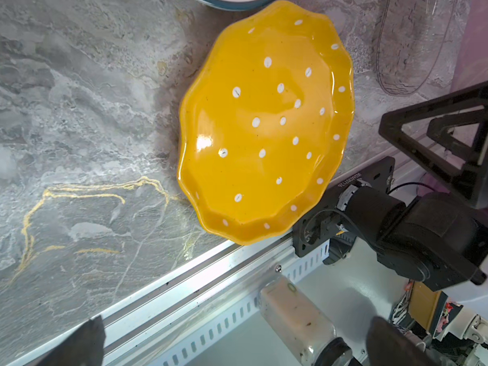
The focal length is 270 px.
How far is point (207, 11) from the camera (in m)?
0.20
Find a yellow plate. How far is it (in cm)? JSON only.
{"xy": [266, 112], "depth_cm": 24.5}
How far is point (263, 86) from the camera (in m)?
0.23
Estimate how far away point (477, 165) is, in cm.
14.7
